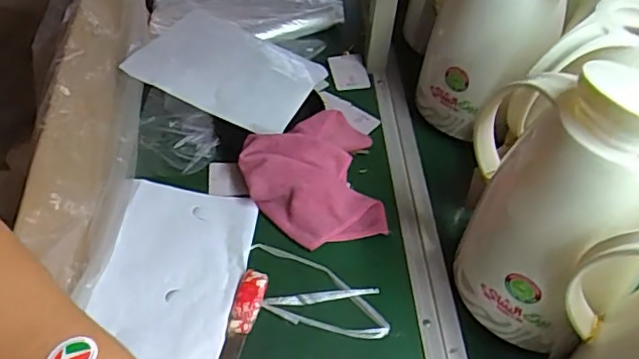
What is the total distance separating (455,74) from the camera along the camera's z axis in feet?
2.31

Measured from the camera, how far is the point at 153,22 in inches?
34.60

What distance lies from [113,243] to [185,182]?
0.12m

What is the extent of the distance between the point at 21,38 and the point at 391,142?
0.57 m

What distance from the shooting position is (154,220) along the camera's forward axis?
628 millimetres

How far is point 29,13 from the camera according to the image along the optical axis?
2.729 feet

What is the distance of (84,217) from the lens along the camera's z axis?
54.8 cm

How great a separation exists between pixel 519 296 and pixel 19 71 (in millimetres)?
794

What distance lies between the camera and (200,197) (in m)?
0.66

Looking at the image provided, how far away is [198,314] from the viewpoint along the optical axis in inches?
22.03

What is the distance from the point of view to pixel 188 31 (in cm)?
82.2

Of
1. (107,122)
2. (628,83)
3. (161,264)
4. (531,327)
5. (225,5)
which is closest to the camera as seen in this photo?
(628,83)

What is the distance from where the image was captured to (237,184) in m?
0.68

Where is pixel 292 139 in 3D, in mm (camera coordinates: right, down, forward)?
(-31, -46, 664)

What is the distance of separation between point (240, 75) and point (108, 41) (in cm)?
16.8

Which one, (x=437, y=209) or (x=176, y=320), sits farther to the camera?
(x=437, y=209)

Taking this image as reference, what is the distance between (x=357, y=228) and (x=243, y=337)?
17.8 centimetres

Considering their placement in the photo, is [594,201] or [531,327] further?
[531,327]

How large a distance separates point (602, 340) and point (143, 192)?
487 millimetres

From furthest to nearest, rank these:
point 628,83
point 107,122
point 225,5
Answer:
point 225,5 → point 107,122 → point 628,83

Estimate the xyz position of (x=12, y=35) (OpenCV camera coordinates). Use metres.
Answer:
(-0.460, -0.215, 0.852)

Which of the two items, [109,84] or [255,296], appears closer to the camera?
[255,296]

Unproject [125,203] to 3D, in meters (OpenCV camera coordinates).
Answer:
(-0.215, 0.026, 0.632)
